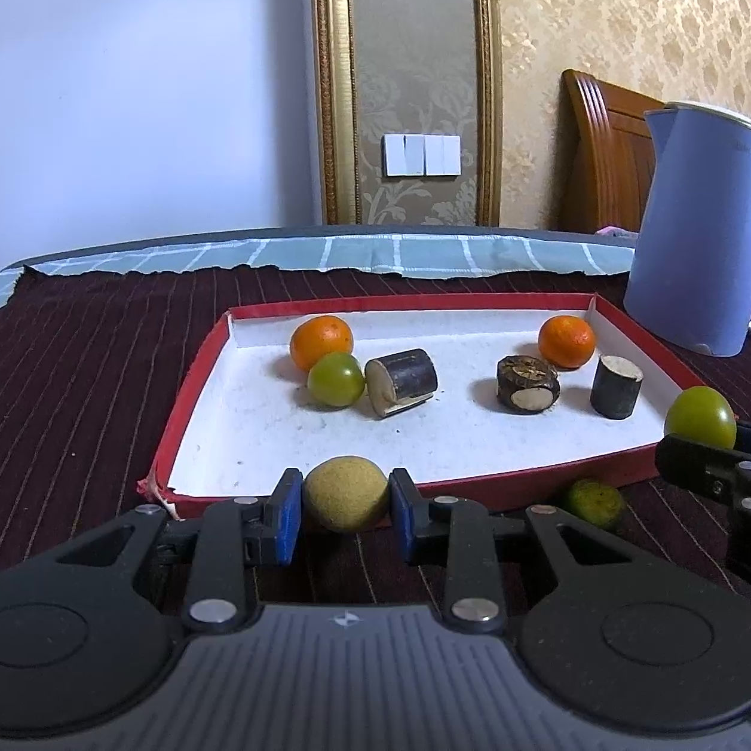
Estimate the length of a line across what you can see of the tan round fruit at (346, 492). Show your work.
True size ≈ 2.5 cm
Edge pixels: (346, 456), (346, 532)
Size in the image = 532 - 456 = 76 px
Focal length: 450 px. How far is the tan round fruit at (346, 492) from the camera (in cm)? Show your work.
Distance from the camera = focal length · true size / size in the image = 450 · 2.5 / 76 = 14.8 cm
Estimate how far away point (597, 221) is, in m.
0.92
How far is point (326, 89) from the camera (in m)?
0.73
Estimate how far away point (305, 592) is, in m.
0.17
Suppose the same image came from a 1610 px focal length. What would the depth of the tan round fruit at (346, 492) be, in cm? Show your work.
Distance from the camera = focal length · true size / size in the image = 1610 · 2.5 / 76 = 53.0 cm
